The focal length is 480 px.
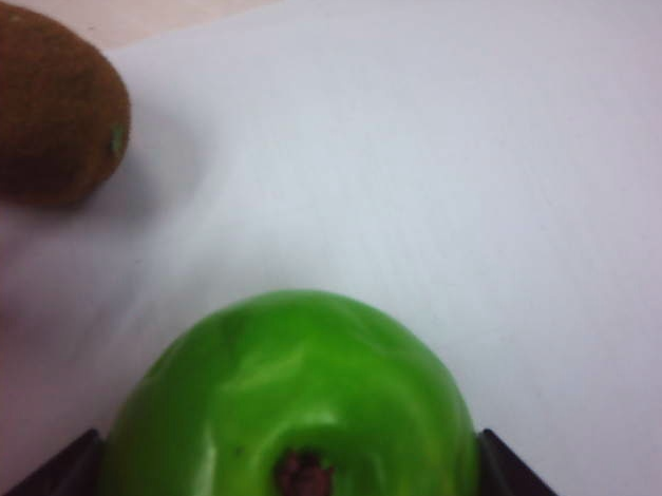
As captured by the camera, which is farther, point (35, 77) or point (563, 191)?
point (563, 191)

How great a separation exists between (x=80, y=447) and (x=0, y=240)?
8.9 centimetres

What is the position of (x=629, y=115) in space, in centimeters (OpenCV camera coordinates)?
(12.3, -5.5, 19.8)

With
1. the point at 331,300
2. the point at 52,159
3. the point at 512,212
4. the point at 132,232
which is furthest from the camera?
the point at 512,212

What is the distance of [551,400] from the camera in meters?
0.15

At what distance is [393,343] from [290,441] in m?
0.03

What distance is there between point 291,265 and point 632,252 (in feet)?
0.41

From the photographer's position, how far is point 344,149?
0.17m

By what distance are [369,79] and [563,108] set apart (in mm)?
80

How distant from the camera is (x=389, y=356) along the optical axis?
8.7cm

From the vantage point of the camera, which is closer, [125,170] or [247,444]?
[247,444]

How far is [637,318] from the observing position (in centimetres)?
16.7

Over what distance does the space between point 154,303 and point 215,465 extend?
0.08m

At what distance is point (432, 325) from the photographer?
15.5 centimetres

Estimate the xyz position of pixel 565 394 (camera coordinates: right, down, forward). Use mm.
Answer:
(75, 47, 154)

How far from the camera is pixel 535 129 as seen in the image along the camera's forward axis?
0.19m

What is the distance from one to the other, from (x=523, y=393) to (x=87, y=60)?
159 millimetres

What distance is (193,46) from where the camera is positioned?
180 millimetres

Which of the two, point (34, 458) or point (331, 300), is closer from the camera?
point (331, 300)

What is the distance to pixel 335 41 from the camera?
0.622ft

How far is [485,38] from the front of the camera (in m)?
0.20

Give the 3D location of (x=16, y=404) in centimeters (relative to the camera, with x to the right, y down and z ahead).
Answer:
(-8.5, 4.3, 13.1)

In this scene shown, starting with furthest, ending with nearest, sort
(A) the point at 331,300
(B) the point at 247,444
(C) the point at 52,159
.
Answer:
(C) the point at 52,159, (A) the point at 331,300, (B) the point at 247,444
